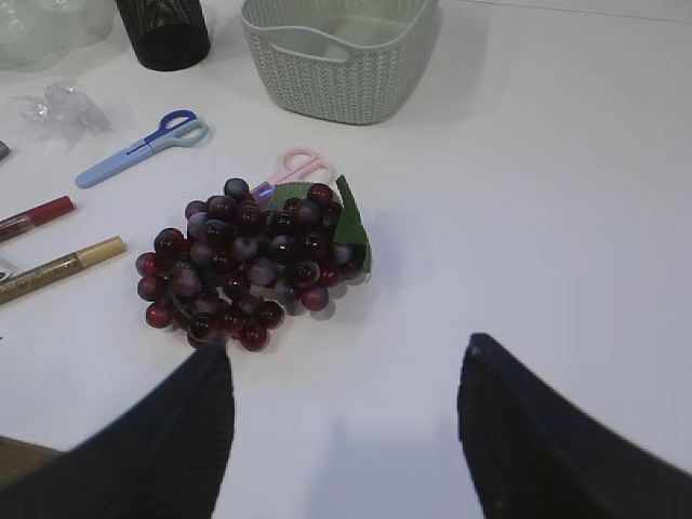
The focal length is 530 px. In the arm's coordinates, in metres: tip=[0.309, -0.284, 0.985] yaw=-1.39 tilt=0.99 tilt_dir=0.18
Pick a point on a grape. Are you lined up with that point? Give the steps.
Grape: pixel (251, 263)
Where the gripper would land if lowered vertically: (337, 489)
Gap right in the picture ≈ -0.054 m
Gap up in the picture ≈ 0.129 m
Picture right, in the arm's axes = (cos(yaw), sin(yaw)) = (cos(-1.39), sin(-1.39)) = (0.180, -0.984)
Picture up, in the arm's axes = (-sin(yaw), cos(yaw)) = (0.984, 0.180)
Move = gap right * picture right + gap up * picture up = -0.054 * (0.180, -0.984) + 0.129 * (0.984, 0.180) = (0.117, 0.076) m
Goal = tip + move = (0.309, -0.284) + (0.117, 0.076) = (0.426, -0.208) m
Distance to move = sqrt(0.117^2 + 0.076^2) = 0.140 m
Lined up (within 0.02 m)? 0.140 >= 0.02, so no
